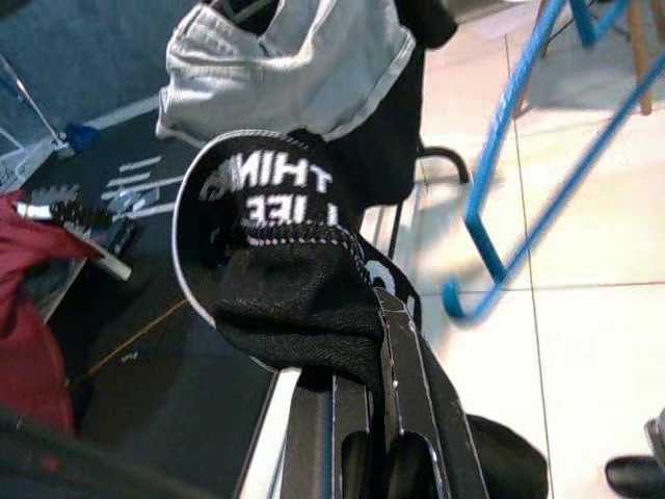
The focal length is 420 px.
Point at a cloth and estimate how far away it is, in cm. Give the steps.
Pixel: (328, 57)
Edge pixels: (170, 76), (403, 66)
Apparent size = sqrt((403 - 170)**2 + (76 - 66)**2) = 233 px
Physical size ~ 32.1 cm
Distance from the camera = focal length * physical size / apparent size = 420 * 32.1 / 233 = 57.9 cm
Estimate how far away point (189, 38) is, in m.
0.545
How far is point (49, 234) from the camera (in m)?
1.228
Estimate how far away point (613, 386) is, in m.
0.785
